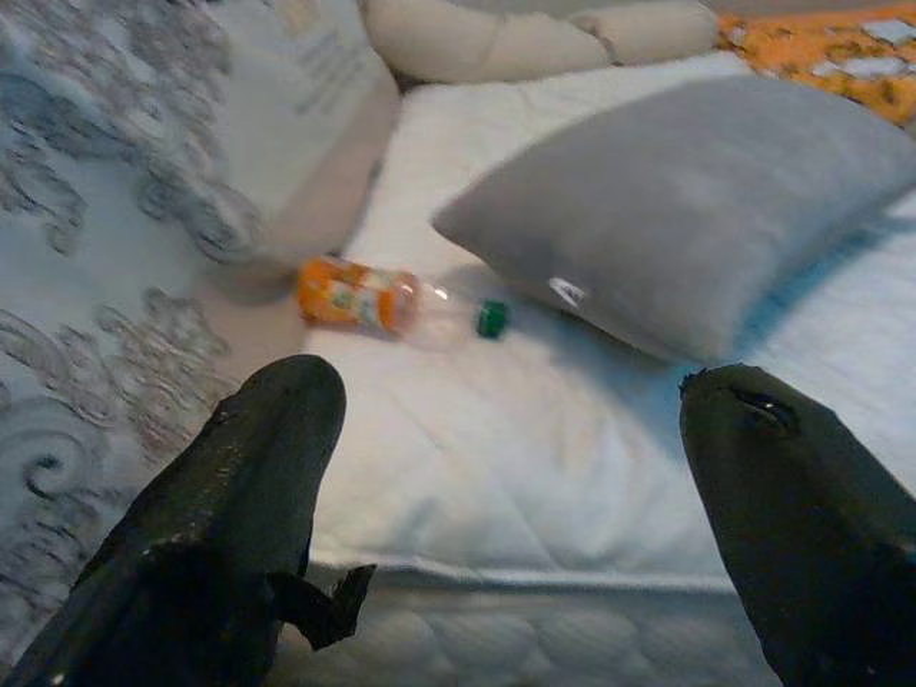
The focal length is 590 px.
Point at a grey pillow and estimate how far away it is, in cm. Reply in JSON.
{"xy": [656, 215], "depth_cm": 37.8}
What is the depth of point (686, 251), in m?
0.36
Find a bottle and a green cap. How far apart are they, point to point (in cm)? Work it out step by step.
Bottle: at (395, 304), depth: about 48.3 cm
Green cap: at (494, 314), depth: about 47.4 cm
Gap across the image: about 8.1 cm
Depth gap = 48.3 - 47.4 = 0.9 cm
Distance = sqrt(gap across the image^2 + depth gap^2) = sqrt(8.1^2 + 0.9^2) = 8.1 cm
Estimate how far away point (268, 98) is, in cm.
59.0
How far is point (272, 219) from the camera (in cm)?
52.3
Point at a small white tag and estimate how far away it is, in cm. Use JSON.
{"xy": [564, 289], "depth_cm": 40.6}
